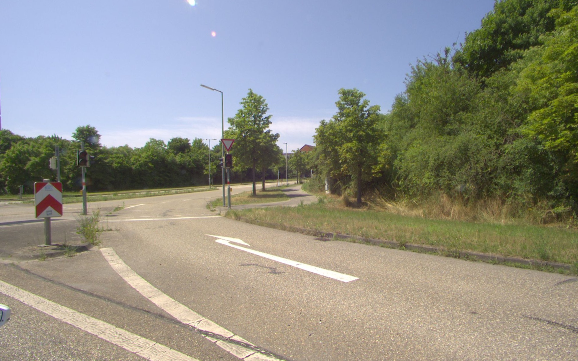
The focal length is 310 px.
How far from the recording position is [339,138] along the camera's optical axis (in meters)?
17.8

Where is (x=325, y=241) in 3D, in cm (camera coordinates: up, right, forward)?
(-159, 99, 855)

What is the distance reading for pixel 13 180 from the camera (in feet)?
150

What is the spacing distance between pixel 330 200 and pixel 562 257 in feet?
46.7

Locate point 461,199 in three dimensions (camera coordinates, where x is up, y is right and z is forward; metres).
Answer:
(-0.76, 7.16, 13.01)

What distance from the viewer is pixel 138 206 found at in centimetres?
2130

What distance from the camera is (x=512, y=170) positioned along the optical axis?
1424 cm

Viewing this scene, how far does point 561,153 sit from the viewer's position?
10970 millimetres

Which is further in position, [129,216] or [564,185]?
[129,216]

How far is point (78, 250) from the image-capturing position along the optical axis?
269 inches

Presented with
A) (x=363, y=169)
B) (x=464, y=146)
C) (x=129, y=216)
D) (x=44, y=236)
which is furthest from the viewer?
(x=363, y=169)

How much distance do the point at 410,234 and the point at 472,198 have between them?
6.18 meters

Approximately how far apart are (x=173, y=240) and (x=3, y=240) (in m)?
4.05

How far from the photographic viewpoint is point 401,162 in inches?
618

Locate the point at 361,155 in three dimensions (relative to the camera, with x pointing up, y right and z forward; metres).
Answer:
(1.31, 4.04, 17.44)

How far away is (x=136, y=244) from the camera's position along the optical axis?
7.61 meters

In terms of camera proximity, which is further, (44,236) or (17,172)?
(17,172)

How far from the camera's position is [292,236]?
30.4 ft

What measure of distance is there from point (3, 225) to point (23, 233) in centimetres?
376

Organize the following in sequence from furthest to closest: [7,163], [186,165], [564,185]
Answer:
1. [186,165]
2. [7,163]
3. [564,185]

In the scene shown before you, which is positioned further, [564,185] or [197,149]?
[197,149]

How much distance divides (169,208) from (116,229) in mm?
9512

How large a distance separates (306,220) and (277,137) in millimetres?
18673
